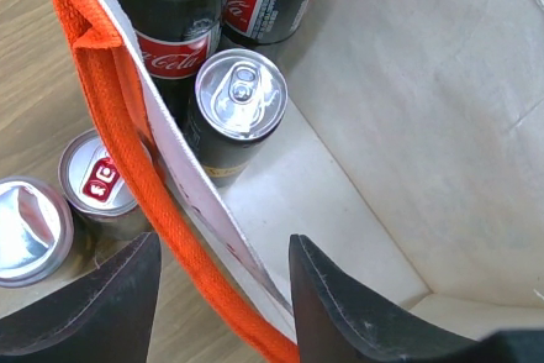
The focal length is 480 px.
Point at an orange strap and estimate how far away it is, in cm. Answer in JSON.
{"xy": [105, 66], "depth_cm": 16.7}
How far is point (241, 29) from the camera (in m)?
0.302
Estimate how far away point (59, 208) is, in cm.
25.0
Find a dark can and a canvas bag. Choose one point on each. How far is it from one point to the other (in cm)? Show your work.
Dark can: at (238, 103), depth ~ 27.3 cm
Canvas bag: at (450, 152), depth ~ 31.3 cm
Gap in the image plane ~ 14.0 cm
Depth gap = 31.3 - 27.3 = 4.0 cm
Straight-line distance = sqrt(gap in the image plane**2 + depth gap**2) = sqrt(14.0**2 + 4.0**2) = 14.6 cm
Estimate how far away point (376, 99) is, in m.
0.348
